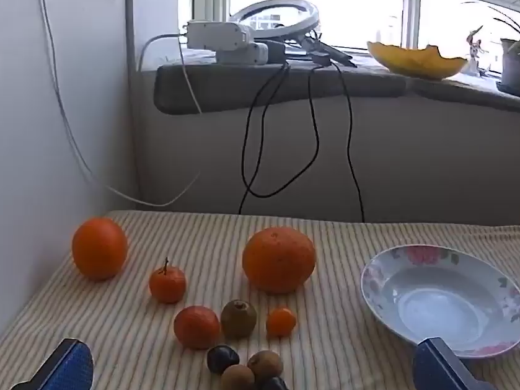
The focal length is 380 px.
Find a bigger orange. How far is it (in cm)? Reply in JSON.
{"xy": [279, 256], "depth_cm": 36.8}
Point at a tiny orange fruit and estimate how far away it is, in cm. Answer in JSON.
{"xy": [166, 284], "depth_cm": 36.3}
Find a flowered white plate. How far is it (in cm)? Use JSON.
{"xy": [424, 292], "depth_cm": 37.3}
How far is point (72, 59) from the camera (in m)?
0.415
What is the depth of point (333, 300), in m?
0.376
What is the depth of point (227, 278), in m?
0.410
